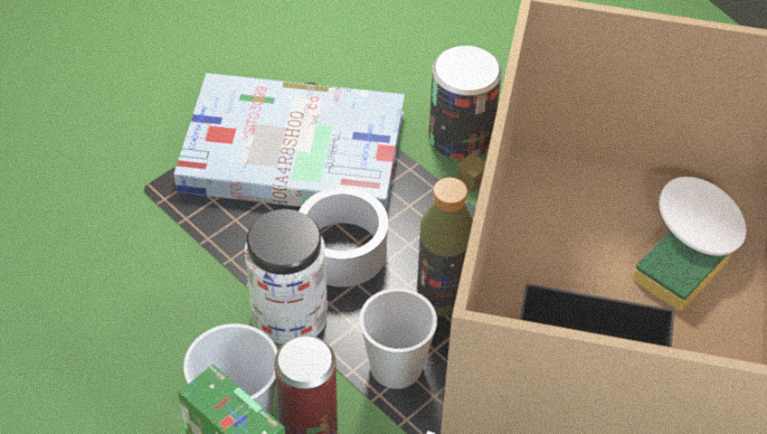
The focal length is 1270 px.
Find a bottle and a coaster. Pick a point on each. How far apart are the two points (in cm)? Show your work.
Bottle: pixel (443, 245), depth ≈ 119.3 cm
Coaster: pixel (702, 216), depth ≈ 131.2 cm
Gap in the image plane ≈ 27.3 cm
Depth gap = 131.2 - 119.3 = 11.9 cm
Total distance = sqrt(gap in the image plane^2 + depth gap^2) = sqrt(27.3^2 + 11.9^2) = 29.8 cm
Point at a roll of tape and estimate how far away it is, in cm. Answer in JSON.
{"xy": [358, 214], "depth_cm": 134.0}
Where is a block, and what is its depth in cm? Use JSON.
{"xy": [471, 172], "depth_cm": 137.3}
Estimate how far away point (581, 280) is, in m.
1.31
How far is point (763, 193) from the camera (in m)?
1.39
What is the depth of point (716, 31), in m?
1.24
